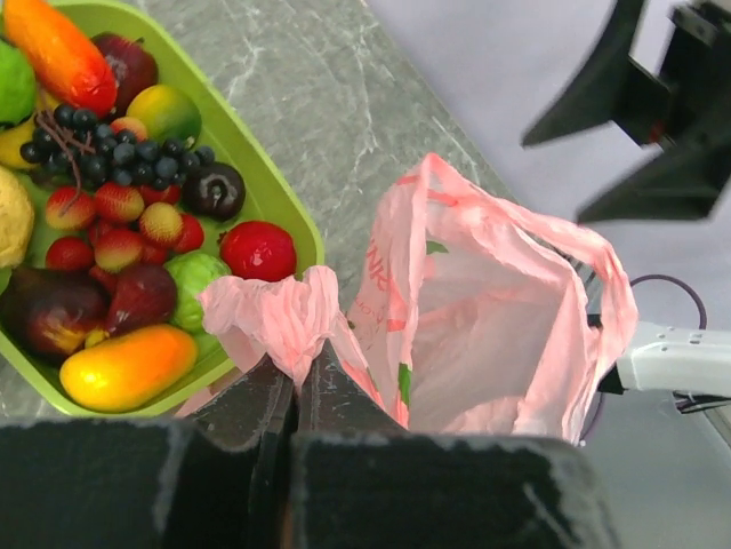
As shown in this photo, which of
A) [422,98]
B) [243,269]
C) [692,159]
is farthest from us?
[422,98]

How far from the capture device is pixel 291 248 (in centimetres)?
47.5

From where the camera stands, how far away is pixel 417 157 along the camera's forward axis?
726mm

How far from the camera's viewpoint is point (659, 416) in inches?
31.65

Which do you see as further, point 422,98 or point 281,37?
point 422,98

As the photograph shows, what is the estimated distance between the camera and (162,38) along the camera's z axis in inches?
18.50

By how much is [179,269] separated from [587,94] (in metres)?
0.351

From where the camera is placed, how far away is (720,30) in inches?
11.92

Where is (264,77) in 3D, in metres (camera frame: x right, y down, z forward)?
(-0.131, -0.253, 0.625)

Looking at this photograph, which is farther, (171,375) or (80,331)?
(171,375)

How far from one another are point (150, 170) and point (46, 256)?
11.6cm

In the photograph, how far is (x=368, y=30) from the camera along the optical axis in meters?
0.772

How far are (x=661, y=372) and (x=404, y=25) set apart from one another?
63.8 cm

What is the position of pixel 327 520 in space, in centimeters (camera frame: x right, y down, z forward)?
(-0.2, 1.5, 3.0)

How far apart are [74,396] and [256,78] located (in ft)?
1.461

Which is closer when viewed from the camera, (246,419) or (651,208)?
(246,419)

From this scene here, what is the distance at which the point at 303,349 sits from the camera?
0.116 m

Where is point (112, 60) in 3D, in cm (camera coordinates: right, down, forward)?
(-23.5, -19.9, 43.9)

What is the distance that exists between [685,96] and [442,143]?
0.443 metres

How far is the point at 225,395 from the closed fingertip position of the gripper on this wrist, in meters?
0.061

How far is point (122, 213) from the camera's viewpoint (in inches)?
15.56

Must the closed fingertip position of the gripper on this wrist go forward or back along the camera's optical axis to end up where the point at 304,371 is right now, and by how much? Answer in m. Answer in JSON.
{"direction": "back", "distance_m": 0.046}

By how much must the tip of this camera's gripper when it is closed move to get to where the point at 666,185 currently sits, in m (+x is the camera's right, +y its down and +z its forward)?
(0.205, -0.074, 0.174)

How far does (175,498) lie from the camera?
0.033m

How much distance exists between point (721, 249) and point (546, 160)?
0.270m

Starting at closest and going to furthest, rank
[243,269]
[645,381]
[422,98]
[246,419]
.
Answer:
1. [246,419]
2. [243,269]
3. [645,381]
4. [422,98]

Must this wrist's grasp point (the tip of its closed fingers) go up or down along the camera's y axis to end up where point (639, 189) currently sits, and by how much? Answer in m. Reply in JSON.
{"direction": "up", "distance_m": 0.072}
